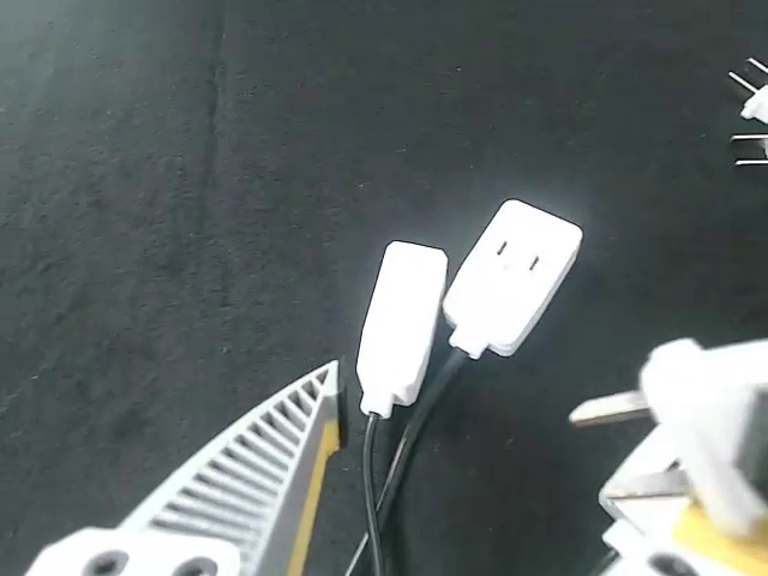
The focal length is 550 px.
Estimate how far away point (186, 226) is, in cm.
24.7
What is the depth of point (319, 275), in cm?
22.3
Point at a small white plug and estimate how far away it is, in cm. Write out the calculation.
Pixel: (403, 311)
Endpoints: (380, 415), (417, 245)
Size in pixels = √((417 - 380)² + (415 - 245)²) = 174 px
Actual size ≈ 5.9 cm
Depth = focal length · actual size / size in pixels = 550 · 5.9 / 174 = 18.6 cm
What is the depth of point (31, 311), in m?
0.23
